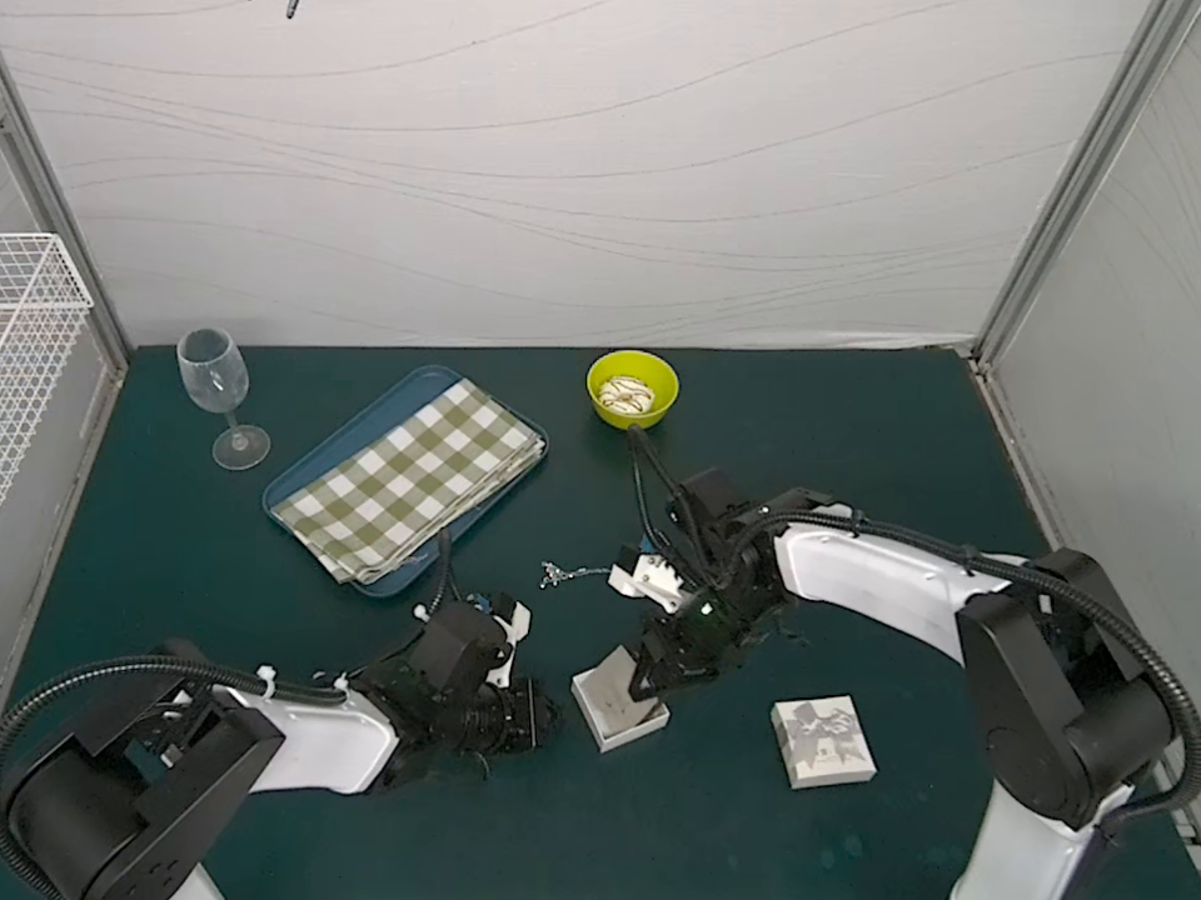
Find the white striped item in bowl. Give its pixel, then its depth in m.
(626, 394), 1.153 m
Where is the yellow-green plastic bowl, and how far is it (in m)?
(659, 375), 1.165 m
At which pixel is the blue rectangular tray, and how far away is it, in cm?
(362, 435), 114.1 cm
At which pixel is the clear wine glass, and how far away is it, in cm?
(212, 368), 99.7 cm
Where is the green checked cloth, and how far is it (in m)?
(389, 501), 1.077 m
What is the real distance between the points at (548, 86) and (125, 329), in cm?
66.2
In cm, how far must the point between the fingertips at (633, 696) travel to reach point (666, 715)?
3.8
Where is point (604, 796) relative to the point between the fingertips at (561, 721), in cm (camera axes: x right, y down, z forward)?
4.1, 6.2, -2.9
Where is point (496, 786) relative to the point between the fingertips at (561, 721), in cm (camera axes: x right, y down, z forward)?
-6.3, 5.0, -3.6
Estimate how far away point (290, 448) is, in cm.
113.0
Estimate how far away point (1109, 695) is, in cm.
51.0
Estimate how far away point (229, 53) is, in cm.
93.6
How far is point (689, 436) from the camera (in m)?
1.189
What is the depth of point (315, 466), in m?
1.106
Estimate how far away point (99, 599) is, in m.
1.014
